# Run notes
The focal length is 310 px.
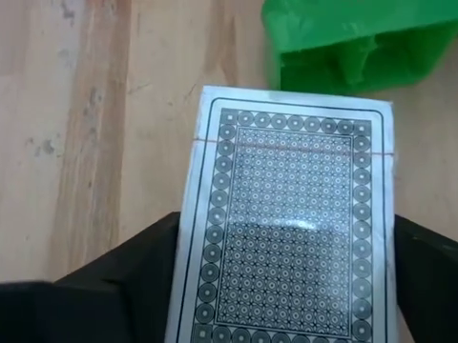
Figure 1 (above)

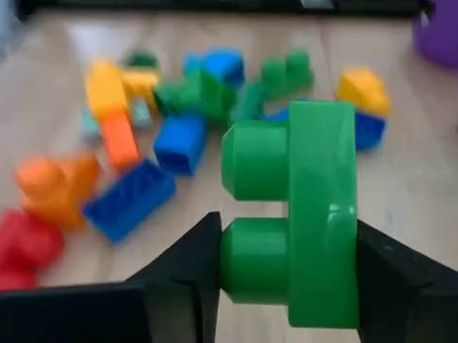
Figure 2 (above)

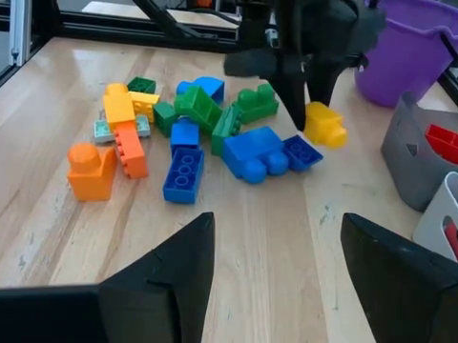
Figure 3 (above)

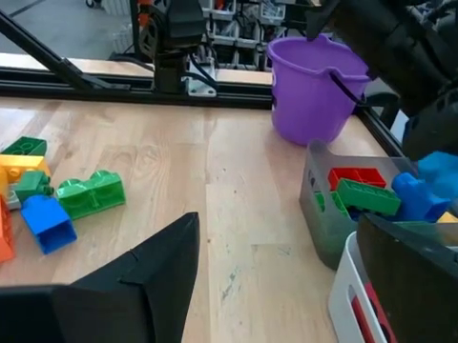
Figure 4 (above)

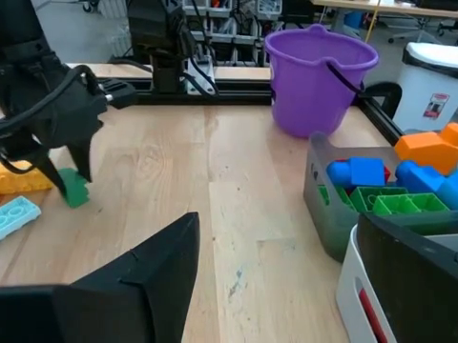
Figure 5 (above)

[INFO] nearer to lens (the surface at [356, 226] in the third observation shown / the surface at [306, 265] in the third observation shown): surface at [356, 226] in the third observation shown
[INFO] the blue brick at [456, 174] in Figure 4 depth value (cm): 27.8
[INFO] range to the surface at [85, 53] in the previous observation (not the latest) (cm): 261.9
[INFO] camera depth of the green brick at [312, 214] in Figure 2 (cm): 8.4
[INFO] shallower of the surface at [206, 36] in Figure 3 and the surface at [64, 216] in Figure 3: surface at [64, 216] in Figure 3
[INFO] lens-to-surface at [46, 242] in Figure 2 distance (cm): 21.4
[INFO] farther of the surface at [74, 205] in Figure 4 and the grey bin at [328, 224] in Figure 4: surface at [74, 205] in Figure 4
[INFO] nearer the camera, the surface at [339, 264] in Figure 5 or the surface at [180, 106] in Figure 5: surface at [339, 264] in Figure 5
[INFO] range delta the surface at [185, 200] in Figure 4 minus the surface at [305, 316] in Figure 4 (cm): 10.4
